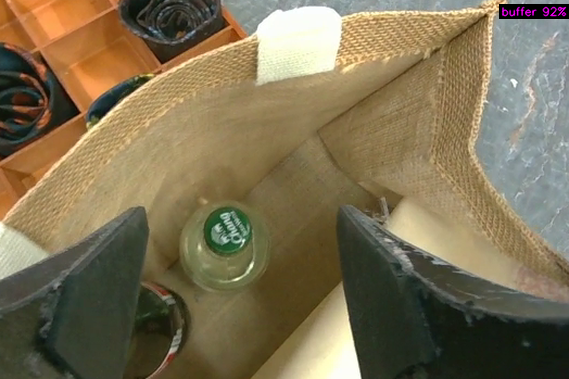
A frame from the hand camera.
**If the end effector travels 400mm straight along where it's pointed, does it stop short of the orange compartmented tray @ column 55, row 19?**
nope

